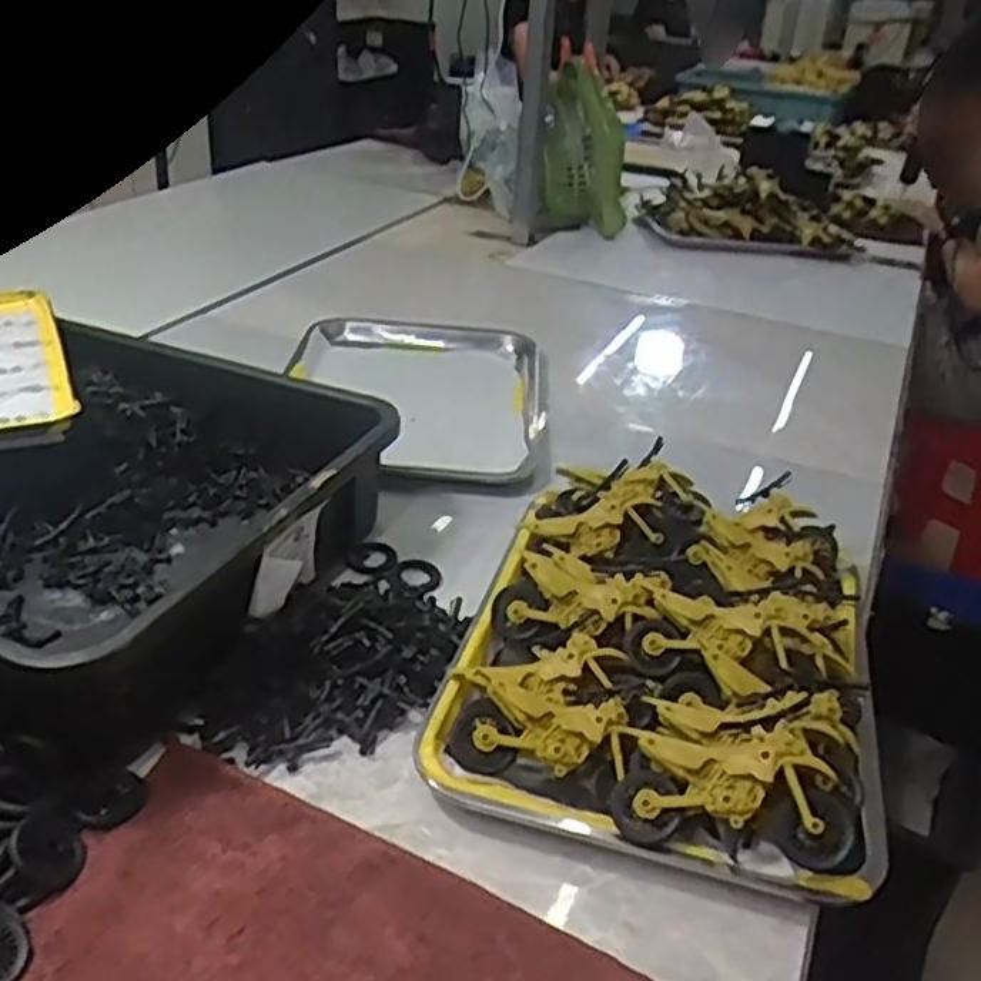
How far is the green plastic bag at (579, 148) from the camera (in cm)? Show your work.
Edge pixels: (579, 56), (579, 226)
Actual size ≈ 27.7 cm
Apparent size = 226 - 56 = 170 px
Focal length ≈ 940 px
Distance = focal length × actual size / apparent size = 940 × 27.7 / 170 = 153.2 cm
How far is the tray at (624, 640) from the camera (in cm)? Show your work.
Edge pixels: (416, 737), (876, 737)
Actual size ≈ 30.5 cm
Apparent size = 876 - 416 = 460 px
Distance = focal length × actual size / apparent size = 940 × 30.5 / 460 = 62.3 cm
